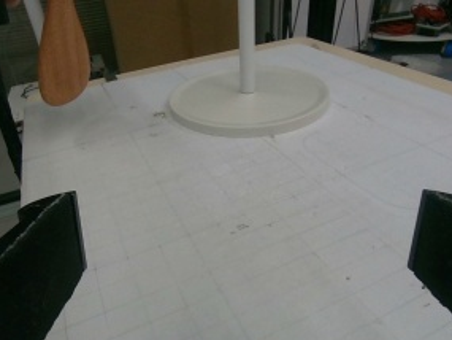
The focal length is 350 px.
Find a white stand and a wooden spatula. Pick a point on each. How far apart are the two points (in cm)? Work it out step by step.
White stand: pixel (249, 104), depth: about 42.6 cm
Wooden spatula: pixel (62, 50), depth: about 35.5 cm
Gap across the image: about 20.5 cm
Depth gap = 42.6 - 35.5 = 7.1 cm
Straight-line distance = sqrt(gap across the image^2 + depth gap^2) = sqrt(20.5^2 + 7.1^2) = 21.7 cm
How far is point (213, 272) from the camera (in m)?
0.232
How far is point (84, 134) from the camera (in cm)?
42.2
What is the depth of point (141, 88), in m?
0.537
